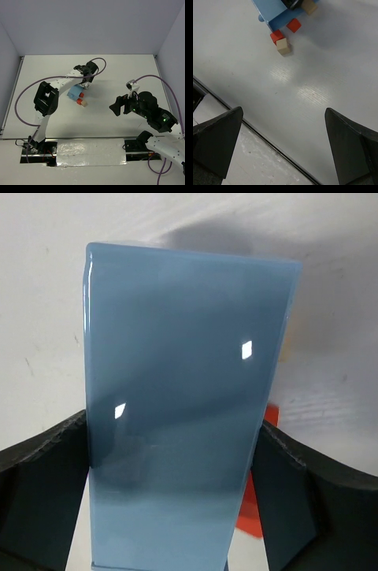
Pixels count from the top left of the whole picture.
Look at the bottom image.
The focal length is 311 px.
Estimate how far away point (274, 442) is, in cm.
10.5
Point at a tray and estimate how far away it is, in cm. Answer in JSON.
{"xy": [183, 351], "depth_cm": 11.0}
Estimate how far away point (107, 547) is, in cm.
15.4
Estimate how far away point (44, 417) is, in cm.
29.0
